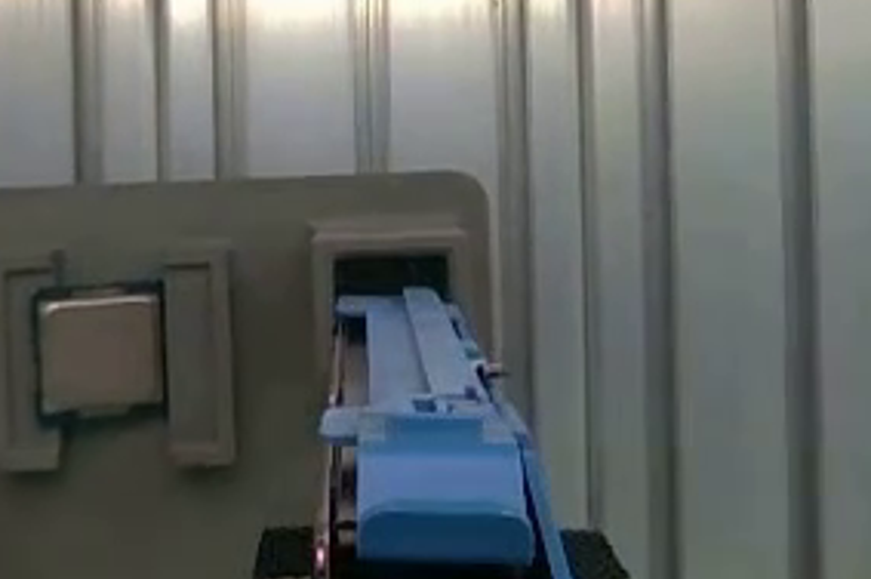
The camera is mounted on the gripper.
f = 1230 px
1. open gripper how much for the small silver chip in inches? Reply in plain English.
Something like 1.3 inches.
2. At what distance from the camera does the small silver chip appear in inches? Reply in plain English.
The depth is 12.9 inches.
